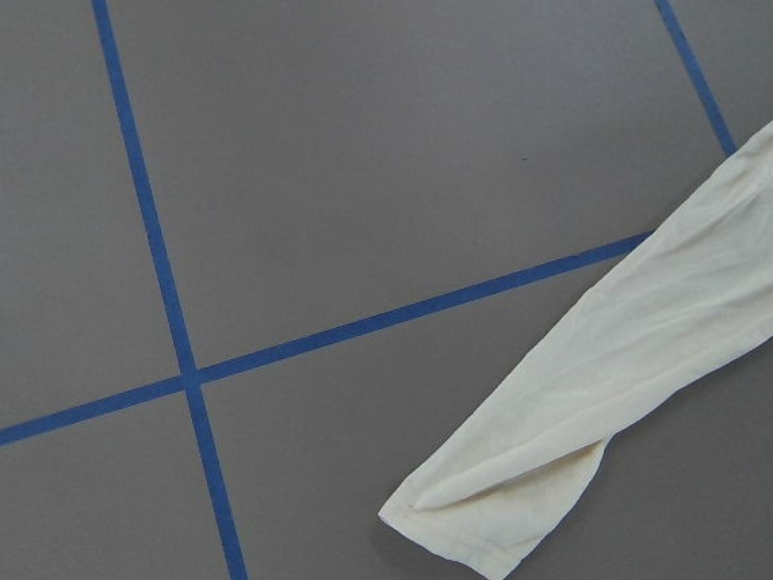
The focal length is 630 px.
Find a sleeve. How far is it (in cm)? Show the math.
Pixel: (724, 275)
Edges: (591, 289), (682, 385)
Size in pixels = sqrt((682 - 591)^2 + (385 - 289)^2) = 132 px
True size: about 8.1 cm
Distance from the camera = focal length * true size / size in pixels = 630 * 8.1 / 132 = 38.7 cm
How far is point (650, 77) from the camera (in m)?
0.456
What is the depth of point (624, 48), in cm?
46.1
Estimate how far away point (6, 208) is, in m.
0.421
